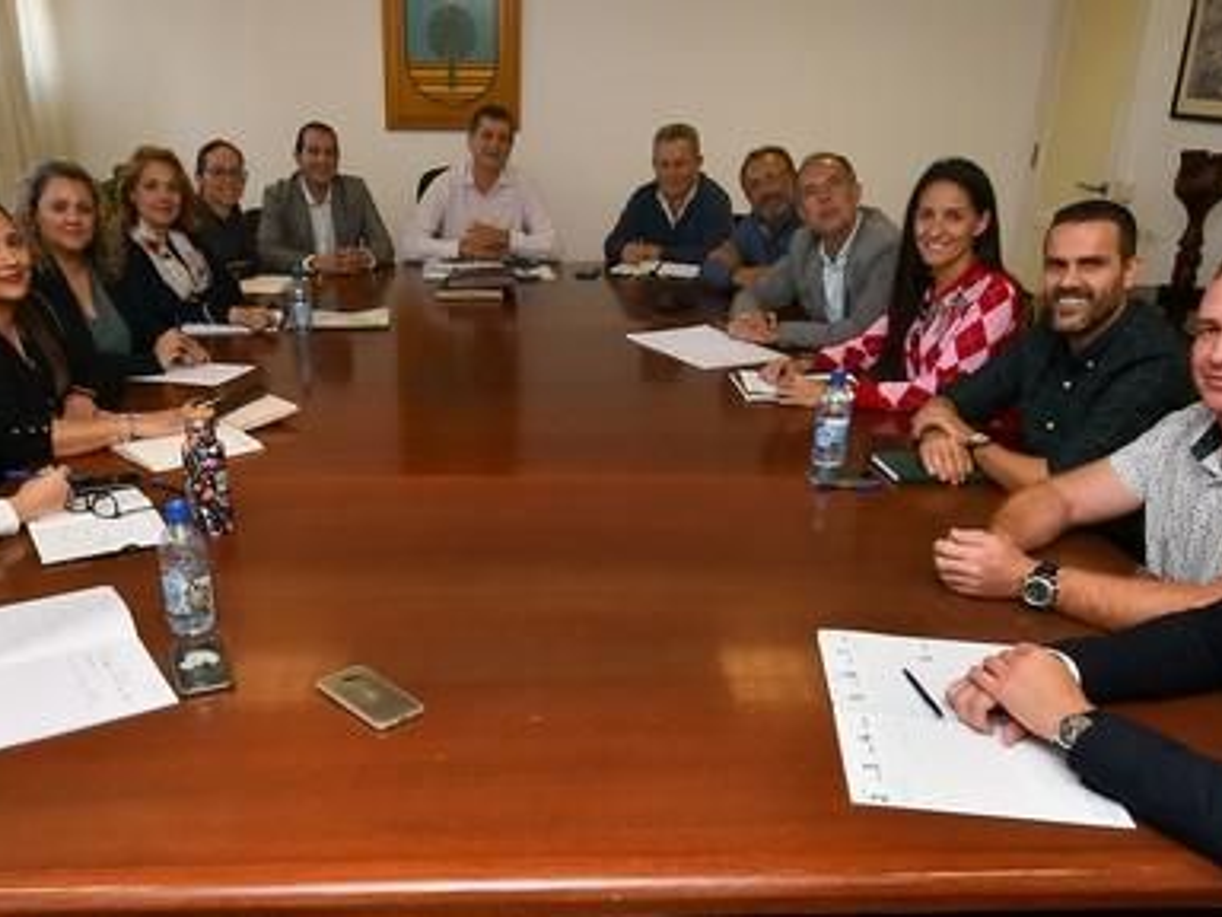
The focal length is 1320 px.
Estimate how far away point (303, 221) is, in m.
3.897
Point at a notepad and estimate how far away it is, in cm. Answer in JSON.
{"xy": [940, 740], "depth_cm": 123.5}
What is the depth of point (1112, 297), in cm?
190.7
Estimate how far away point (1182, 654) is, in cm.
131.2
